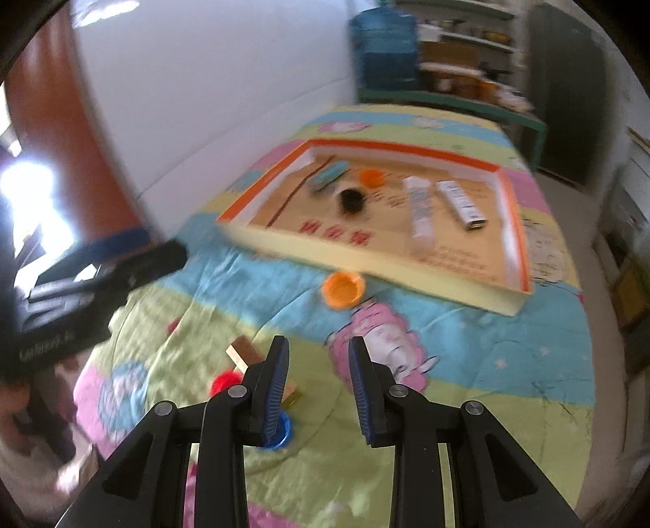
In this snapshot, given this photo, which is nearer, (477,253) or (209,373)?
(209,373)

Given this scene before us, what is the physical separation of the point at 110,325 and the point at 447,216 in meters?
0.409

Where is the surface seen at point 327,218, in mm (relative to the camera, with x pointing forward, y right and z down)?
(266, 7, -65)

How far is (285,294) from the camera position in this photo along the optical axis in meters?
0.214

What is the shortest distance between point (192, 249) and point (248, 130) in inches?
10.24

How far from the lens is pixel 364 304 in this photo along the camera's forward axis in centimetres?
19.6

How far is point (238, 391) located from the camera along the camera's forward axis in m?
0.076

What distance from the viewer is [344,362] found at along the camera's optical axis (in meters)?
0.169

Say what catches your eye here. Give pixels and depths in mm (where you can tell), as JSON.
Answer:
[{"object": "blue cap", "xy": [280, 435]}, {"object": "small tan box", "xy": [252, 353], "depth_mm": 165}, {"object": "red cap", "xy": [224, 382]}, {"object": "orange-rimmed shallow box", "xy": [366, 264], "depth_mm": 198}, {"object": "orange cap", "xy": [342, 287], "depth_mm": 204}]

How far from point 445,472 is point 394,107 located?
801mm

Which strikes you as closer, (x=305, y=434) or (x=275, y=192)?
(x=305, y=434)

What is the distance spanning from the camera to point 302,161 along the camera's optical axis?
1.179 ft

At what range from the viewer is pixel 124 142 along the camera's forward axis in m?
0.197

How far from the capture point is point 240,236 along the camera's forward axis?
24.5 centimetres

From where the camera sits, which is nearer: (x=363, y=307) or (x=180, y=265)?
(x=180, y=265)

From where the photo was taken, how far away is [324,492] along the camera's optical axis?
0.113 meters

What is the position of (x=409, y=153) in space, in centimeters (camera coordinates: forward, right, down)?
(31.5, 12.9, -18.0)

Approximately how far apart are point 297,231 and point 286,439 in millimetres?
199
